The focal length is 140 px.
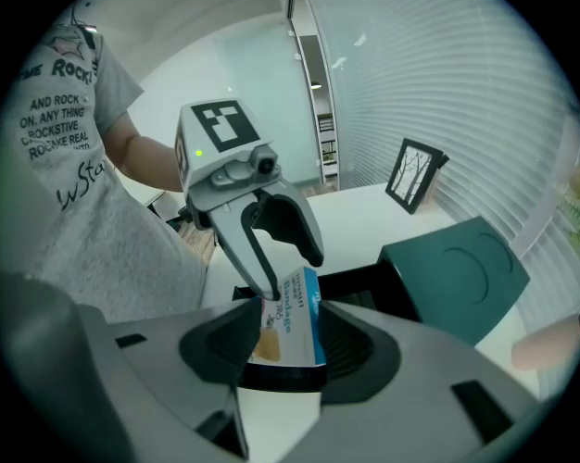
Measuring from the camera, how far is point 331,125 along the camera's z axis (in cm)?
178.6

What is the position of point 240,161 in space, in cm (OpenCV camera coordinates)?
(-4.7, -6.7, 12.1)

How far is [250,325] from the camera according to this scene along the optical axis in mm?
80

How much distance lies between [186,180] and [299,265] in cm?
21.4

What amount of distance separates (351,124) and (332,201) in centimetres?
63.7

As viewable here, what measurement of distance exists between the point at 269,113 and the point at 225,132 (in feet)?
6.203

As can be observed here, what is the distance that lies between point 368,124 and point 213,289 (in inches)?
33.10

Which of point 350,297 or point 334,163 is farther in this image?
point 334,163

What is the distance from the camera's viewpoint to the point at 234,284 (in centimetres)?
25.4

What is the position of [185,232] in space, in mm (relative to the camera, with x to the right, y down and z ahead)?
(-1774, 23, 2060)

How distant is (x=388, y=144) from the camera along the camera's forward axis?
16.80 inches

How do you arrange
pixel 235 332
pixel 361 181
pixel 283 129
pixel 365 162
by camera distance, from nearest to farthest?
pixel 235 332 → pixel 365 162 → pixel 361 181 → pixel 283 129

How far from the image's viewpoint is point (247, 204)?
0.418 feet

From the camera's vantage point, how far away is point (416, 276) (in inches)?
4.68

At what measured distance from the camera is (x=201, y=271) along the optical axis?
0.910ft

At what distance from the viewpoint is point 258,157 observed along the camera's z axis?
117mm

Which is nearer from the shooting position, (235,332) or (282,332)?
(235,332)

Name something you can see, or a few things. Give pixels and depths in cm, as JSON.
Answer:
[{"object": "small package", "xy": [287, 318], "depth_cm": 11.2}]
